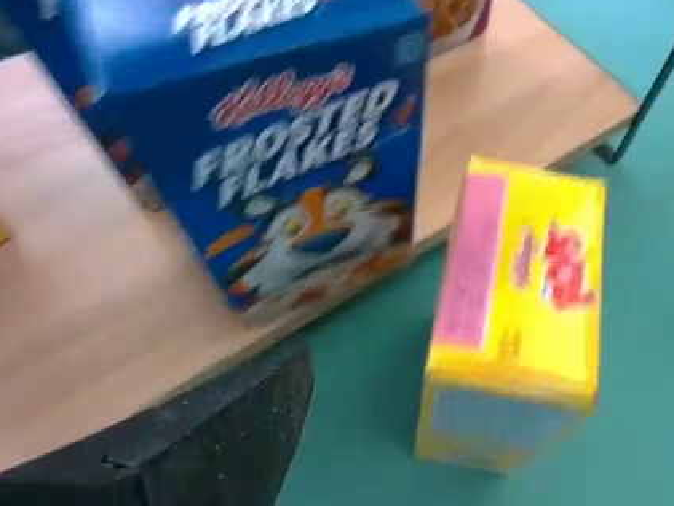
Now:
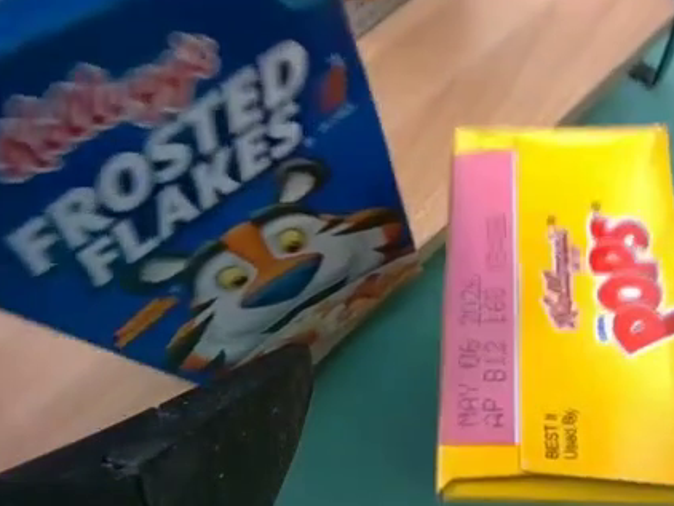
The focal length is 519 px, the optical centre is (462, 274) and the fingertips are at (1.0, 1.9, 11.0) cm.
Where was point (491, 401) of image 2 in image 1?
[470, 322]
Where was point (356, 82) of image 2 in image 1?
[416, 113]
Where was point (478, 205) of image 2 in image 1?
[478, 206]
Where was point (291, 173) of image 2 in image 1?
[358, 162]
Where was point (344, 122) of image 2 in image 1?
[400, 136]
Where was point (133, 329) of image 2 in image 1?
[218, 247]
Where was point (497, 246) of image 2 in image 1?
[487, 233]
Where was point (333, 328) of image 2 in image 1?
[338, 290]
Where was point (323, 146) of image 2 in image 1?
[383, 149]
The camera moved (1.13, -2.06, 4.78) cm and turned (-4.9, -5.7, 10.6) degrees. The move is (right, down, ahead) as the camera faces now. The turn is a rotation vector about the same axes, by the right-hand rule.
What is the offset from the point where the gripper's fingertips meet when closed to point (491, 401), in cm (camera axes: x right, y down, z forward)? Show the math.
Same point in image 1: (470, 322)
Lens distortion: small
Without the rotation = (470, 322) rotated by (4.9, 5.7, -10.6) degrees = (526, 271)
Disparity in y = 271 − 401 = -130 px
Pixels from centre = 271 − 274 = -3 px
Depth = (focal length × move down − pixels from centre × move ahead) / disparity = (519 × (-2.06) − (-3) × 4.78) / (-130) = (-1069.14 − (-14.34)) / (-130) = -1054.8 / (-130) = 8.1 cm
Right of the camera = (x − centre x) × depth / focal length = (491 − 462) × 8.1 / 519 = 0.5 cm
Down from the camera = (y − centre y) × depth / focal length = (401 − 274) × 8.1 / 519 = 2.0 cm
From the fingertips = (right, down, depth) − fingertips = (0.5, 2.0, 8.1) − (1.0, 1.9, 11.0) = (-0.5, 0.1, -2.9) cm
Would the fingertips close on that exact spot? maybe
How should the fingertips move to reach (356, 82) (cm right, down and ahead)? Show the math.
Same point in image 1: (416, 113)
Lens distortion: small
Without the rotation = (416, 113) rotated by (4.9, 5.7, -10.6) degrees = (433, 71)
Disparity in x = 433 − 356 = 77 px
Pixels from centre = 433 − 462 = -29 px
Depth = (focal length × move right − pixels from centre × move ahead) / disparity = (519 × 1.13 − (-29) × 4.78) / 77 = (586.47 − (-138.62)) / 77 = 725.09 / 77 = 9.4 cm
Right of the camera = (x − centre x) × depth / focal length = (356 − 462) × 9.4 / 519 = -1.9 cm
Down from the camera = (y − centre y) × depth / focal length = (82 − 274) × 9.4 / 519 = -3.5 cm
From the fingertips = (right, down, depth) − fingertips = (-1.9, -3.5, 9.4) − (1.0, 1.9, 11.0) = (-2.9, -5.4, -1.6) cm
Would the fingertips close on that exact spot? no
